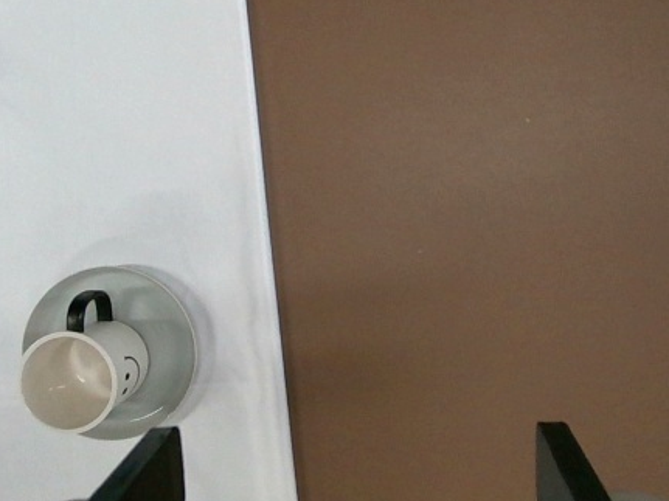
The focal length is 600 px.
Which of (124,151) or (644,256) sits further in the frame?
(124,151)

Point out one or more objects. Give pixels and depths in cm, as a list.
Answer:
- mug (75, 380): 68.4 cm
- gray plate (166, 335): 66.8 cm

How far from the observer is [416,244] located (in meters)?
0.64

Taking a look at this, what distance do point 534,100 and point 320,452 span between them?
44.1 cm

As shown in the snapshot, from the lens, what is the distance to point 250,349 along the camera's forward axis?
0.67 metres

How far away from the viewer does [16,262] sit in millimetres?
691

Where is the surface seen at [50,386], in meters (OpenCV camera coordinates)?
(-0.287, 0.138, 0.652)

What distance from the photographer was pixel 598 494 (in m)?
0.11

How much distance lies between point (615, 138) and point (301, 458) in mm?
479

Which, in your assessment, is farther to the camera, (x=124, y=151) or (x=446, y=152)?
(x=124, y=151)

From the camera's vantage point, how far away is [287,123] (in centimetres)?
64.4

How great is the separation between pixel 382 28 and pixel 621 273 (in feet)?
1.19

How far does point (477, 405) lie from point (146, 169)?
0.44 m

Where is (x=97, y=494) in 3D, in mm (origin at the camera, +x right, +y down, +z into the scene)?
(-46, 48, 126)

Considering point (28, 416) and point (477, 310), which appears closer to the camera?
point (477, 310)

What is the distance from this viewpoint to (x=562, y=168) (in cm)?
61.0

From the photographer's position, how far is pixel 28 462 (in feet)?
2.31

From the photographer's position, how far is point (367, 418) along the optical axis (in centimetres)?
65.5
